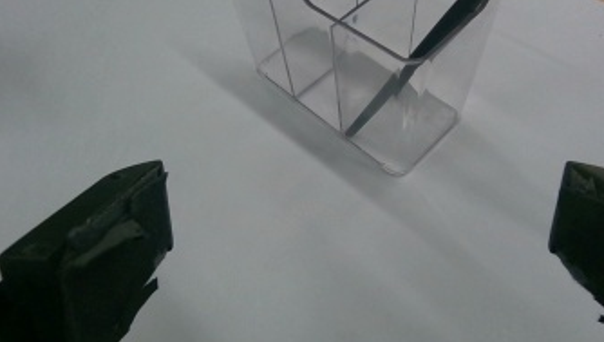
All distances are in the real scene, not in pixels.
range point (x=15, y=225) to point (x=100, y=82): 0.108 meters.
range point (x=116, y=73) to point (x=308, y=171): 0.165 meters.
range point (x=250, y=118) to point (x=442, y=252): 0.136 meters.
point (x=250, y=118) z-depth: 0.246 meters.
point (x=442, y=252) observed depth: 0.189 meters.
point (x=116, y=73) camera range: 0.285 meters.
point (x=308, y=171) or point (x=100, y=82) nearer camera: Point (x=308, y=171).
